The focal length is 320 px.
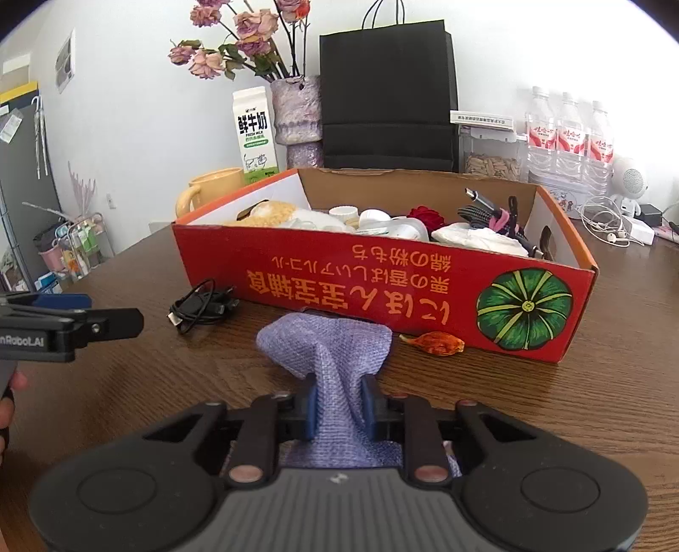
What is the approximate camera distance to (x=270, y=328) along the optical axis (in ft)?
0.567

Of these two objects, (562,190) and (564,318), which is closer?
(564,318)

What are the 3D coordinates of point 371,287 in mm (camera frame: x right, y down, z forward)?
(20, -12, 199)

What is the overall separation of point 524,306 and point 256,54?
67.7 cm

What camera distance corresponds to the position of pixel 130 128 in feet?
3.061

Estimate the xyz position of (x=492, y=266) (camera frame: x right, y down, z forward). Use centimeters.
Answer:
(8.2, -2.2, 15.6)

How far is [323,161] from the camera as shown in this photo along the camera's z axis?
62.2cm

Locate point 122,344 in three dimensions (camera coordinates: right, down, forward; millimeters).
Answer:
(-192, 33, 230)

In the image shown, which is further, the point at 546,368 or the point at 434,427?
the point at 546,368

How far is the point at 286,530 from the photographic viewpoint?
41 mm

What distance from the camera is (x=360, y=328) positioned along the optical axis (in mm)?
168

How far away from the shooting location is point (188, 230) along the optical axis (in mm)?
241

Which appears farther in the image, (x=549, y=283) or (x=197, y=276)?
(x=197, y=276)

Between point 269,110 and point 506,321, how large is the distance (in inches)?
24.27

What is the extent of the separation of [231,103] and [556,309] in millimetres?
905

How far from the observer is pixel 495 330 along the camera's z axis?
178 millimetres

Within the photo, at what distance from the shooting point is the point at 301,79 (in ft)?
1.631

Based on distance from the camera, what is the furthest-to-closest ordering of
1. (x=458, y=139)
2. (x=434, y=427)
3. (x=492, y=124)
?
1. (x=458, y=139)
2. (x=492, y=124)
3. (x=434, y=427)

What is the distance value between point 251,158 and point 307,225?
1.365 ft

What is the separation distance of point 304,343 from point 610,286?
314 millimetres

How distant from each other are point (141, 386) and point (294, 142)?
55.8 cm

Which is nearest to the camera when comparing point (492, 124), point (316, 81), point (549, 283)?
point (549, 283)

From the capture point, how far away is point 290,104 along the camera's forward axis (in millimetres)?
532
